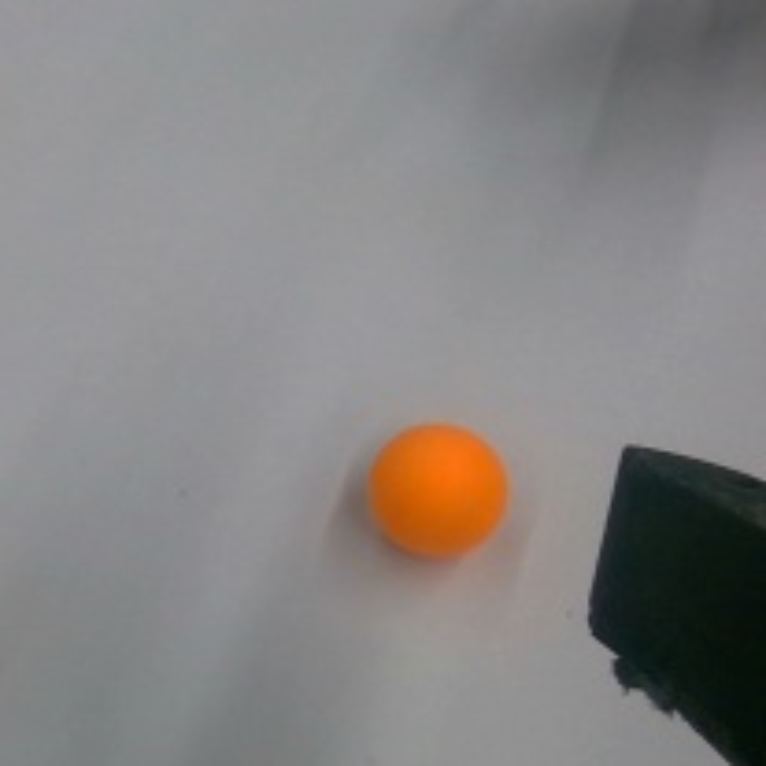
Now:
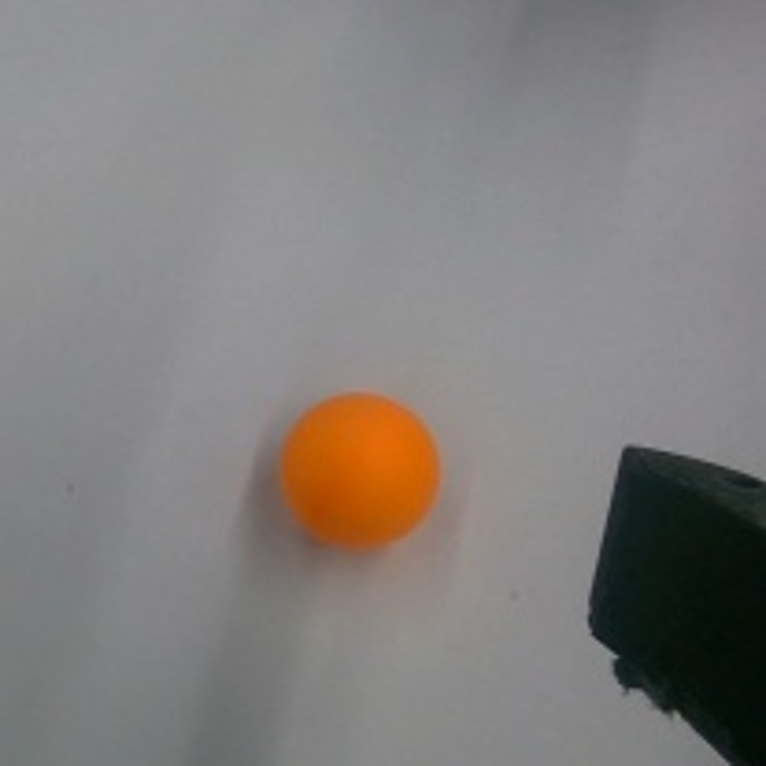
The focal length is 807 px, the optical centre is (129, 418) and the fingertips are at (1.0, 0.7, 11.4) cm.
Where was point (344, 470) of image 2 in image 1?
[420, 491]
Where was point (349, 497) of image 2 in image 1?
[423, 515]
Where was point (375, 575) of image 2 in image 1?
[444, 585]
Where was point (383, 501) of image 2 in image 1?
[453, 519]
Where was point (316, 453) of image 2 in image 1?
[396, 476]
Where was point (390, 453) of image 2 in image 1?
[462, 476]
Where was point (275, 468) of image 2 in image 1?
[362, 488]
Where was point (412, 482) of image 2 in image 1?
[481, 503]
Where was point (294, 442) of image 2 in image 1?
[379, 465]
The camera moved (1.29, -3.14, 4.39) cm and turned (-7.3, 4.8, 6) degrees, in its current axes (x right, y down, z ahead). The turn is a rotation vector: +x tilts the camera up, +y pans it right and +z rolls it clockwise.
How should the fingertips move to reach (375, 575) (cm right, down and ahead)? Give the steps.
In image 1: (444, 585)
Lens distortion: small
Corrected for the turn = (444, 585) rotated by (7.3, -4.8, -6) degrees = (374, 448)
Shift in y = 448 - 575 = -127 px
Pixels from centre = 448 - 418 = 30 px
Depth = (focal length · move down - pixels from centre · move ahead) / shift = (807 · (-3.14) - 30 · 4.39) / (-127) = (-2533.98 - 131.7) / (-127) = -2665.68 / (-127) = 21.0 cm
Right of the camera = (x - centre x) · depth / focal length = (375 - 129) · 21.0 / 807 = 6.4 cm
Down from the camera = (y - centre y) · depth / focal length = (575 - 418) · 21.0 / 807 = 4.1 cm
From the fingertips = (right, down, depth) - fingertips = (6.4, 4.1, 21.0) - (1.0, 0.7, 11.4) = (5.4, 3.4, 9.6) cm
Would the fingertips close on that exact spot? no
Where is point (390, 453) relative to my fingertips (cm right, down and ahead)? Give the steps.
In image 1: (462, 476)
Lens distortion: small
Corrected for the turn = (462, 476) rotated by (7.3, -4.8, -6) degrees = (385, 342)
Shift in y = 342 - 453 = -111 px
Pixels from centre = 342 - 418 = -76 px
Depth = (focal length · move down - pixels from centre · move ahead) / shift = (807 · (-3.14) - (-76) · 4.39) / (-111) = (-2533.98 - (-333.64)) / (-111) = -2200.34 / (-111) = 19.8 cm
Right of the camera = (x - centre x) · depth / focal length = (390 - 129) · 19.8 / 807 = 6.4 cm
Down from the camera = (y - centre y) · depth / focal length = (453 - 418) · 19.8 / 807 = 0.9 cm
From the fingertips = (right, down, depth) - fingertips = (6.4, 0.9, 19.8) - (1.0, 0.7, 11.4) = (5.4, 0.2, 8.4) cm
Would the fingertips close on that exact spot? no
